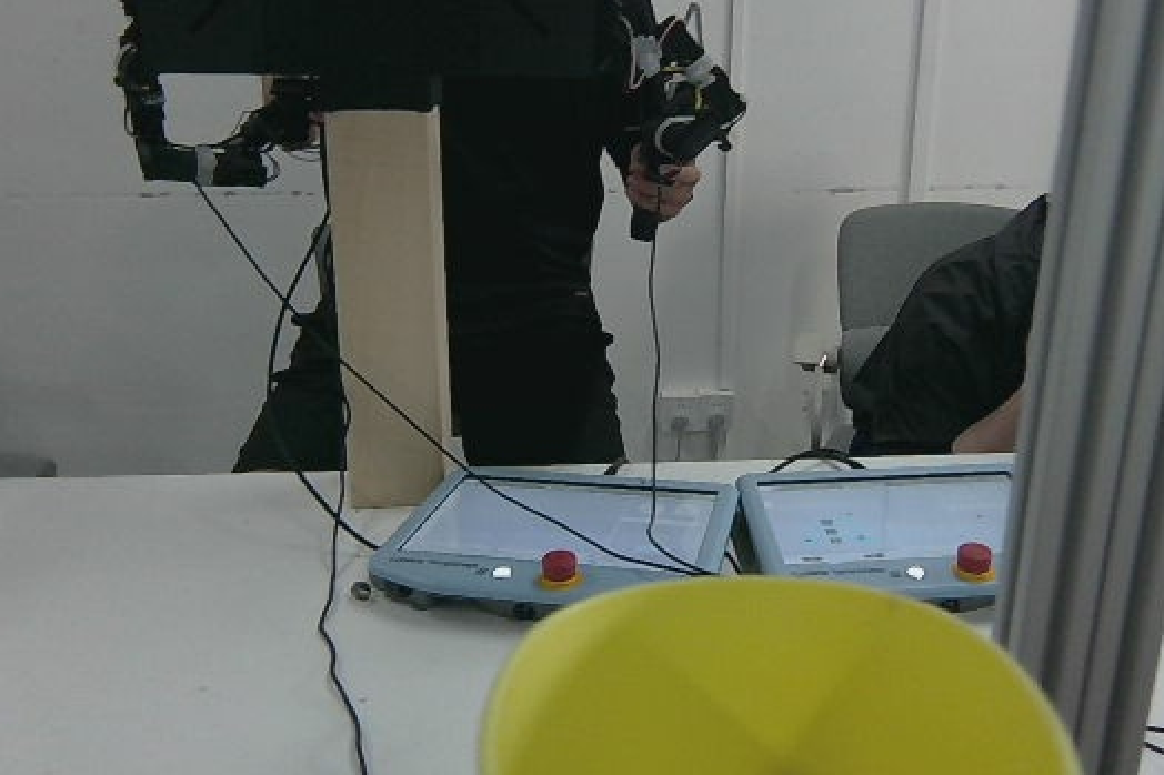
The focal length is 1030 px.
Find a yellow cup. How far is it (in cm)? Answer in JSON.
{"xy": [747, 702], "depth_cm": 16.0}
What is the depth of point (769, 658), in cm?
16.0
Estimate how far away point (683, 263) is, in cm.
233.8
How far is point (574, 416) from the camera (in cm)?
132.0
